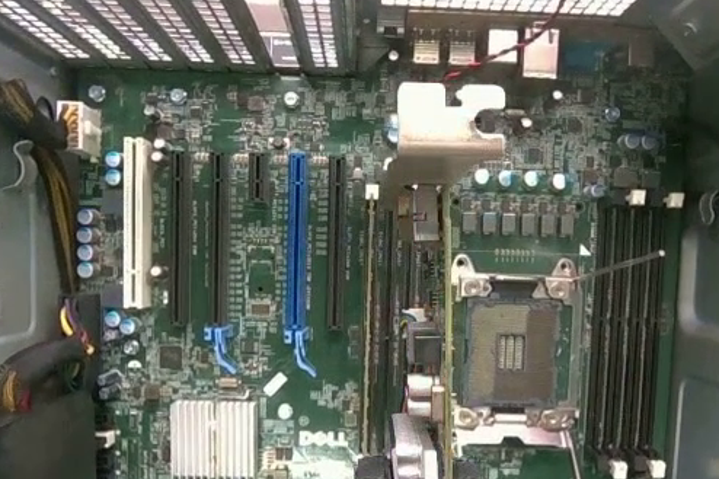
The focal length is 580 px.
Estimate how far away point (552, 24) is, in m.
0.271
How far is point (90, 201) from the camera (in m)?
0.297
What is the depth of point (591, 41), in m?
0.288
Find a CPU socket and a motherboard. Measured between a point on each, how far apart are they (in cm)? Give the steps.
CPU socket: at (511, 348), depth ~ 30.9 cm
Motherboard: at (256, 256), depth ~ 30.2 cm
Offset across the image ~ 14.4 cm
Depth offset = 30.9 - 30.2 = 0.7 cm
Straight-line distance = sqrt(offset across the image**2 + depth offset**2) = sqrt(14.4**2 + 0.7**2) = 14.4 cm
